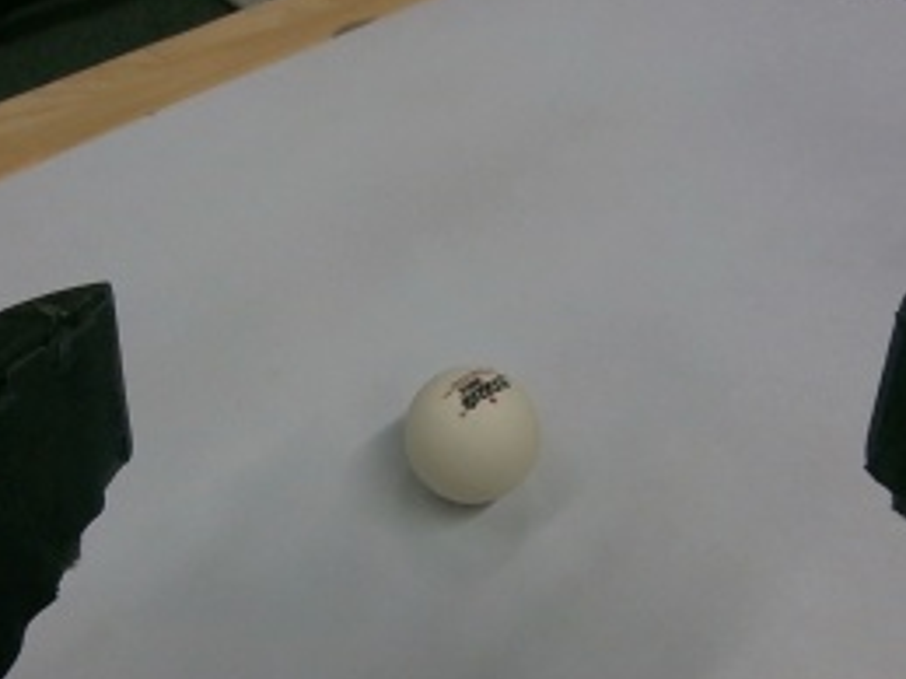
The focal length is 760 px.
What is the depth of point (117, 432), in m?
0.082
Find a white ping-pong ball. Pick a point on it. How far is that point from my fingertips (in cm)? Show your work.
Where the fingertips would meet: at (491, 337), depth ~ 11.4 cm
White ping-pong ball: at (470, 414), depth ~ 20.9 cm
Ahead = object depth - fingertip depth = 20.9 - 11.4 = 9.5 cm
Right of the fingertips ~ 0.2 cm
Down from the fingertips ~ 2.7 cm
Straight-line distance = sqrt(ahead**2 + right**2 + down**2) = sqrt(9.5**2 + 0.2**2 + 2.7**2) = 9.9 cm
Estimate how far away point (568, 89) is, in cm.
39.0
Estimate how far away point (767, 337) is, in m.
0.279
